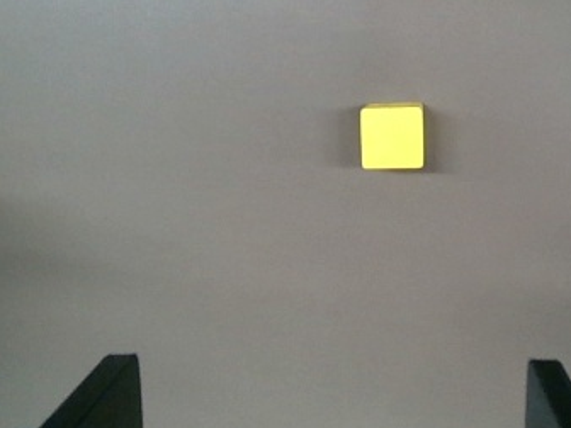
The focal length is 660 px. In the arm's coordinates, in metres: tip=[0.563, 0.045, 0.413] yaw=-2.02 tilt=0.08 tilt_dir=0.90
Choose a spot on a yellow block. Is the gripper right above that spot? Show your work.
Yellow block: pixel (391, 126)
Where the gripper would land: (402, 165)
Gap right in the picture ≈ -0.008 m
Gap up in the picture ≈ 0.031 m
Picture right, in the arm's axes = (cos(yaw), sin(yaw)) = (cos(-2.02), sin(-2.02)) = (-0.434, -0.901)
Picture up, in the arm's axes = (-sin(yaw), cos(yaw)) = (0.901, -0.434)
Move = gap right × picture right + gap up × picture up = -0.008 × (-0.434, -0.901) + 0.031 × (0.901, -0.434) = (0.031, -0.006) m
New position = tip + move = (0.563, 0.045) + (0.031, -0.006) = (0.594, 0.039) m
Length of the move = √(0.031² + (-0.006)²) = 0.032 m
Lined up (within 0.02 m)? 0.032 ≥ 0.02, so no
